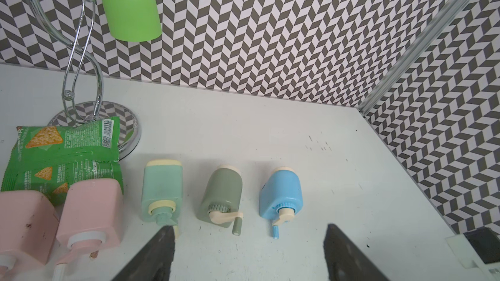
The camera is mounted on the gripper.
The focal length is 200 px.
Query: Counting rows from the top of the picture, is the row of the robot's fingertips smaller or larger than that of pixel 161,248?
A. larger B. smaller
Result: B. smaller
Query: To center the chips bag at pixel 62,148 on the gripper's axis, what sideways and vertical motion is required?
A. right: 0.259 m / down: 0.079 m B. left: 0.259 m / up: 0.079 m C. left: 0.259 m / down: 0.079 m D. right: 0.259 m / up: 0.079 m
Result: C. left: 0.259 m / down: 0.079 m
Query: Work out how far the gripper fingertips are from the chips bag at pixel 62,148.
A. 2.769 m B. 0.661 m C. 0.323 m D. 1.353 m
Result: C. 0.323 m
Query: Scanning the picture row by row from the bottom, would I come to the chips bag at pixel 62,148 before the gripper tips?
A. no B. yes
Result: A. no
